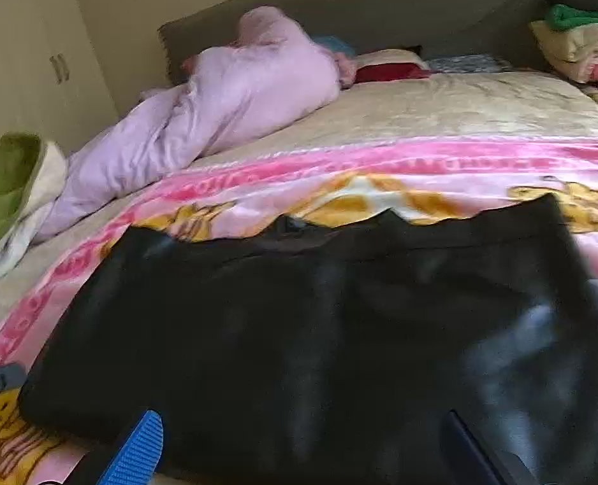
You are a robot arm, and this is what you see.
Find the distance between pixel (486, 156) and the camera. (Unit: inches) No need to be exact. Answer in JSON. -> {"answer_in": 22}
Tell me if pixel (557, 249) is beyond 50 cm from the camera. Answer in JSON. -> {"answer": false}
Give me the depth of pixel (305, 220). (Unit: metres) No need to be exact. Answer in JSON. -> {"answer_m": 0.45}
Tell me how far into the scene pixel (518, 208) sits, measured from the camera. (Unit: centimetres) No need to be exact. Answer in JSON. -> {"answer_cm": 28}
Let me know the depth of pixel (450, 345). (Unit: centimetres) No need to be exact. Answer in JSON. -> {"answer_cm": 20}
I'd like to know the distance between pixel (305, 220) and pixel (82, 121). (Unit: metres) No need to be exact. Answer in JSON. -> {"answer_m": 2.60}
